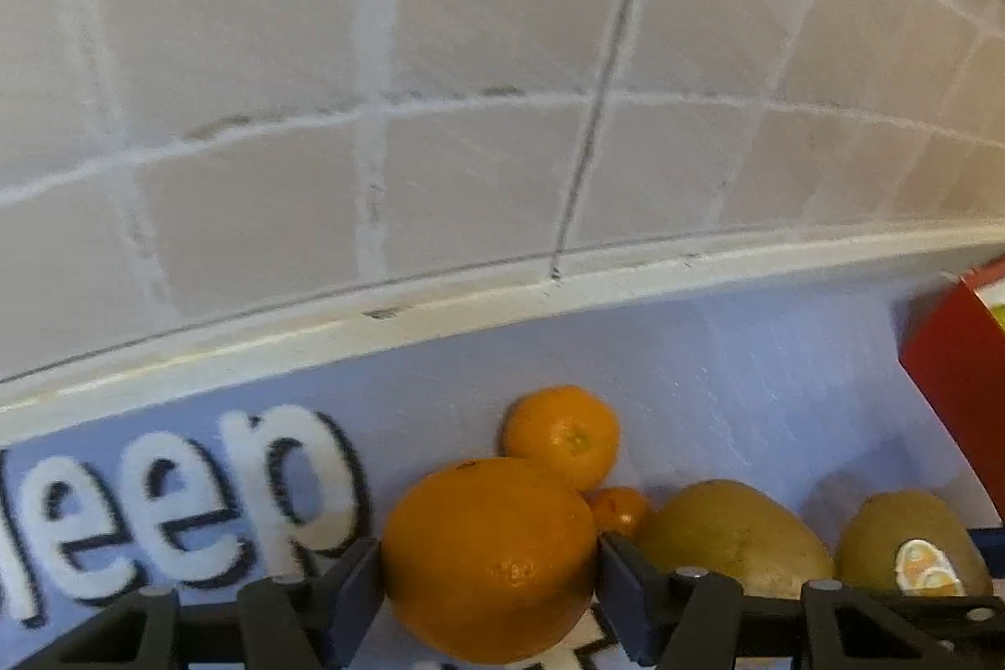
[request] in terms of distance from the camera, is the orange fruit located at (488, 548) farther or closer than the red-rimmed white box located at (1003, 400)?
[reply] Closer
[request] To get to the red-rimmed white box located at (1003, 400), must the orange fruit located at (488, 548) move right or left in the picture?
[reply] Right
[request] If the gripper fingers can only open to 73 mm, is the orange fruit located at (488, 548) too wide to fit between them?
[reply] No
